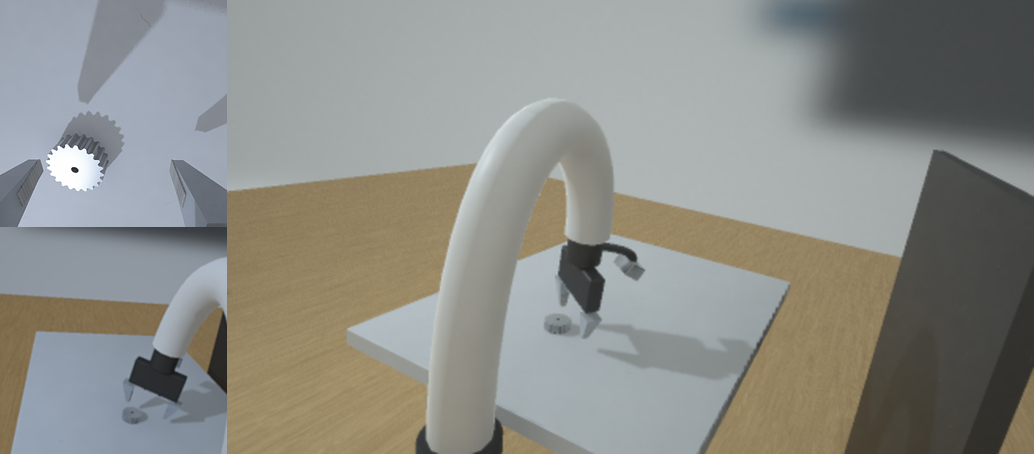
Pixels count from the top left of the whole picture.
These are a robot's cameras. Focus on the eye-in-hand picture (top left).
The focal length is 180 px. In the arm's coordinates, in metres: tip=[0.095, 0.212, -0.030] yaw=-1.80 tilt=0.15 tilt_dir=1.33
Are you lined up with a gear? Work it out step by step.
Gear: pixel (79, 159)
Going straight down, the gripper lands at: (113, 144)
Offset right in the image ≈ -0.022 m
Offset up in the image ≈ -0.004 m
Image right, in the arm's axes = (cos(yaw), sin(yaw)) = (cos(-1.80), sin(-1.80)) = (-0.227, -0.974)
Image up, in the arm's axes = (-sin(yaw), cos(yaw)) = (0.974, -0.227)
Move = offset right × image right + offset up × image up = -0.022 × (-0.227, -0.974) + (-0.004) × (0.974, -0.227) = (0.001, 0.022) m
Target = tip + move = (0.095, 0.212) + (0.001, 0.022) = (0.096, 0.234) m
Distance to move = √(0.001² + 0.022²) = 0.022 m
Lined up (within 0.02 m)? 0.022 ≥ 0.02, so no
